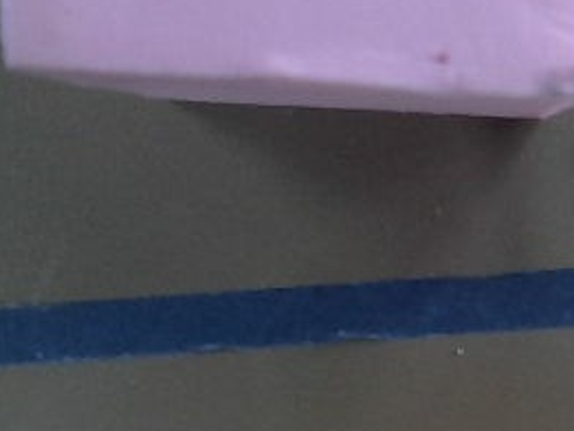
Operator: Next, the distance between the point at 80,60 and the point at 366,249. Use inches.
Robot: 3
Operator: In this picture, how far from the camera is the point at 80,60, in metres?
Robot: 0.11
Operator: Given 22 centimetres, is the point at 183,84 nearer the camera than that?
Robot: Yes.
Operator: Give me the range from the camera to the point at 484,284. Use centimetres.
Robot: 17
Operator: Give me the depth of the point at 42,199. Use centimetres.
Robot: 18
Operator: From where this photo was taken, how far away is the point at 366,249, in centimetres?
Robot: 17
